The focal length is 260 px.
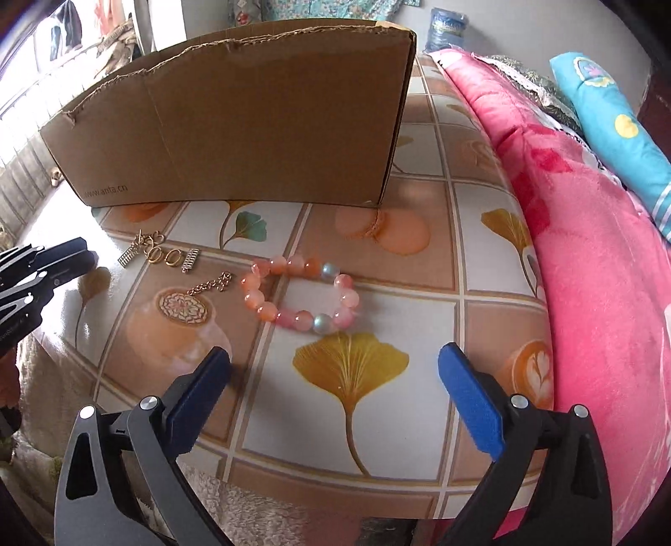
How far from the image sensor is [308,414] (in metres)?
0.104

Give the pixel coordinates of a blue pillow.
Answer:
(617, 126)

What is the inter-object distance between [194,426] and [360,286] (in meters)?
0.103

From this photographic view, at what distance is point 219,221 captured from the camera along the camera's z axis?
161 mm

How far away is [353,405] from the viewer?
4.17 inches

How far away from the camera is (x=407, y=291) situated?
0.437ft

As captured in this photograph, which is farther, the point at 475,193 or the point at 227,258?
the point at 475,193

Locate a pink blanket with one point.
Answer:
(587, 261)

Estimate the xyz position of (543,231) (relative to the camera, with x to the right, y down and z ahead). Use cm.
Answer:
(16.9, -3.7, 15.3)

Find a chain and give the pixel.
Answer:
(209,285)

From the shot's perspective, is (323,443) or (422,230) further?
(422,230)

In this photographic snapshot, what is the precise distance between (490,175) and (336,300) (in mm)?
171

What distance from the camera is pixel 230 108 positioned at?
0.106 meters

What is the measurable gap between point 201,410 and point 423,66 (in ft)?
1.953

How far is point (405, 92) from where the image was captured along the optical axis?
9.6 cm

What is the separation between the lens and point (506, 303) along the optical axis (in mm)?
121

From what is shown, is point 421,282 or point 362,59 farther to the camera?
point 421,282

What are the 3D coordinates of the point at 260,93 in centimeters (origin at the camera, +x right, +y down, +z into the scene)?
(-3.6, -9.0, 9.9)

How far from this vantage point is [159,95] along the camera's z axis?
9.1cm

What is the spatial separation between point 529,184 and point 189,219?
0.293 meters
